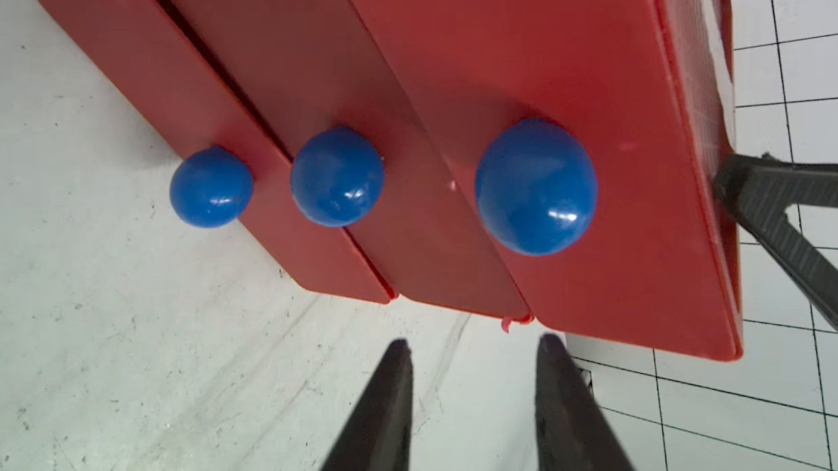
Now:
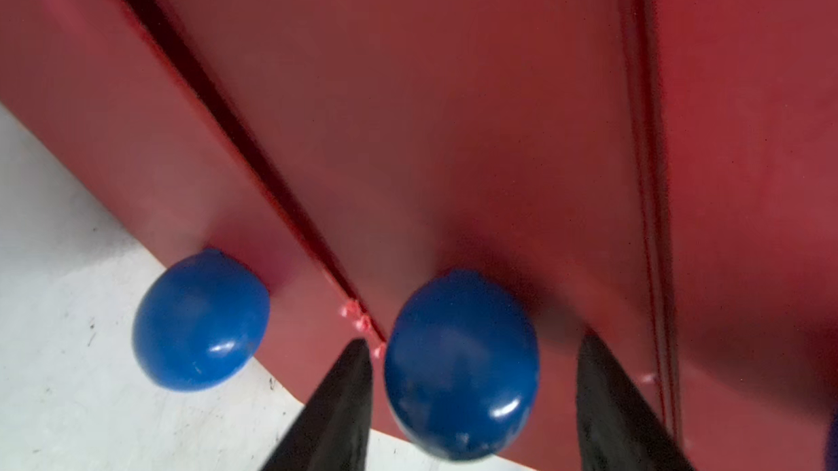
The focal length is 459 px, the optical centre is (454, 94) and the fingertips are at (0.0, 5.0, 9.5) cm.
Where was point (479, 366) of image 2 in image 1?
[338, 170]
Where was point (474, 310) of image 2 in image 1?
[335, 141]
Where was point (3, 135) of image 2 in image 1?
[96, 83]
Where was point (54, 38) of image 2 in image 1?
[113, 11]
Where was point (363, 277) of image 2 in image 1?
[295, 147]
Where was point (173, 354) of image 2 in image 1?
[192, 205]
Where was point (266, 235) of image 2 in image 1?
[246, 133]
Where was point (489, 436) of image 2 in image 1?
[348, 207]
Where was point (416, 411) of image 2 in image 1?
[303, 196]
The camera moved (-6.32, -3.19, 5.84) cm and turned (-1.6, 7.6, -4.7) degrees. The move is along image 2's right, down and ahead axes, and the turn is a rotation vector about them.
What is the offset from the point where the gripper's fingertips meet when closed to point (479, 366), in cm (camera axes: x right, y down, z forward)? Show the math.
Same point in image 1: (338, 170)
Lens distortion: small
With the camera's turn undone = (338, 170) rotated by (1.6, -7.6, 4.7) degrees = (266, 147)
Disparity in y = 147 - 366 = -219 px
Pixels from centre = 147 - 94 = 53 px
Depth = (focal length * move down - pixels from centre * move ahead) / disparity = (459 * (-3.19) - 53 * 5.84) / (-219) = (-1464.21 - 309.52) / (-219) = -1773.73 / (-219) = 8.1 cm
Right of the camera ≈ 0.4 cm
Down from the camera ≈ 4.5 cm
Offset = (right, down, depth) - fingertips = (0.4, 4.5, 8.1) - (0.0, 5.0, 9.5) = (0.4, -0.5, -1.4) cm
Between the fingers? maybe
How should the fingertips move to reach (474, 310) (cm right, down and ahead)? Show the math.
Same point in image 1: (335, 141)
Lens distortion: small
With the camera's turn undone = (335, 141) rotated by (1.6, -7.6, 4.7) degrees = (265, 117)
Disparity in x = 265 - 474 = -209 px
Pixels from centre = 265 - 454 = -189 px
Depth = (focal length * move right - pixels from centre * move ahead) / disparity = (459 * (-6.32) - (-189) * 5.84) / (-209) = (-2900.88 - (-1103.76)) / (-209) = -1797.12 / (-209) = 8.6 cm
Right of the camera ≈ 0.4 cm
Down from the camera ≈ 3.8 cm
Offset = (right, down, depth) - fingertips = (0.4, 3.8, 8.6) - (0.0, 5.0, 9.5) = (0.4, -1.2, -0.9) cm
Between the fingers? maybe
